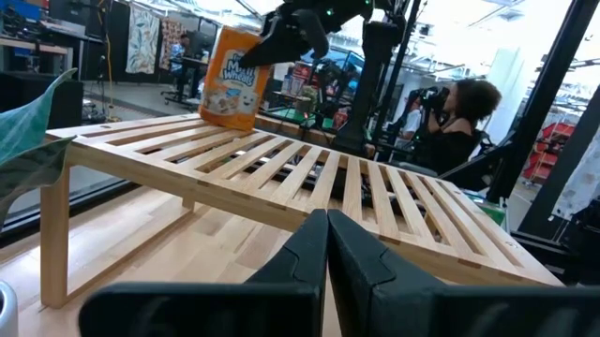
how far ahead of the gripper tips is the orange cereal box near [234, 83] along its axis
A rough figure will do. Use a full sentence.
The approach depth from the fingertips to the orange cereal box near [234, 83] is about 31 cm.
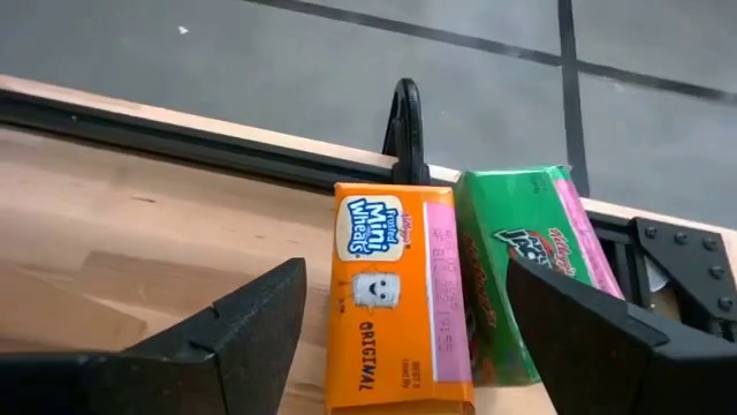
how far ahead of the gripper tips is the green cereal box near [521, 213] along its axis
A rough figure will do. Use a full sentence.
The approach depth from the fingertips to the green cereal box near [521, 213] is about 3 cm.
